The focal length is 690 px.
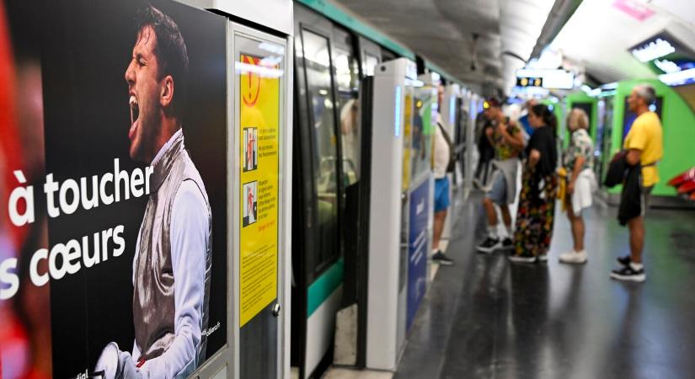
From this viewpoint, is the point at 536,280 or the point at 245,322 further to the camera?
the point at 536,280

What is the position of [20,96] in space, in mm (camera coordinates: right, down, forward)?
(-499, -142, 1051)

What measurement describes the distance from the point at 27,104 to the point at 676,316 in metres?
5.47

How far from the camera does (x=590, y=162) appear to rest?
7.05 m

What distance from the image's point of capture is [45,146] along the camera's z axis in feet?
3.65

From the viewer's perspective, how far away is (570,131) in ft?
23.5

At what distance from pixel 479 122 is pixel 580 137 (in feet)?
33.1

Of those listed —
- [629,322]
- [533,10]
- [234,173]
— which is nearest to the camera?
[234,173]

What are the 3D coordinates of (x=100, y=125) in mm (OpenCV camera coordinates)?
(-452, -118, 1260)

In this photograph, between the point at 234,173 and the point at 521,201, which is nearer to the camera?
the point at 234,173

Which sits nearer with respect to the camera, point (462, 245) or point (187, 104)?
point (187, 104)

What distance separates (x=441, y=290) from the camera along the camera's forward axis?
618 centimetres

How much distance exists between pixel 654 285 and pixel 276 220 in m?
5.21

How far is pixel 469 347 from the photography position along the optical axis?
4.67 meters

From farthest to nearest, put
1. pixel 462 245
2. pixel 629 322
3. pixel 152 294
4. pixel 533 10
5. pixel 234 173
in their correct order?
1. pixel 462 245
2. pixel 533 10
3. pixel 629 322
4. pixel 234 173
5. pixel 152 294

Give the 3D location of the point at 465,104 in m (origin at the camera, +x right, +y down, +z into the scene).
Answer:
(2.66, -1.93, 15.52)

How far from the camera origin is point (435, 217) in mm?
7109

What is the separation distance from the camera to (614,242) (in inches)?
334

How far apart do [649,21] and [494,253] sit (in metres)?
3.45

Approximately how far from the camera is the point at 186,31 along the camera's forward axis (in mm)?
1578

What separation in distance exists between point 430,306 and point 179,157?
14.2ft

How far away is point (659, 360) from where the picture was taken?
4465 mm

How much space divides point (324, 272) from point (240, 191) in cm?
224
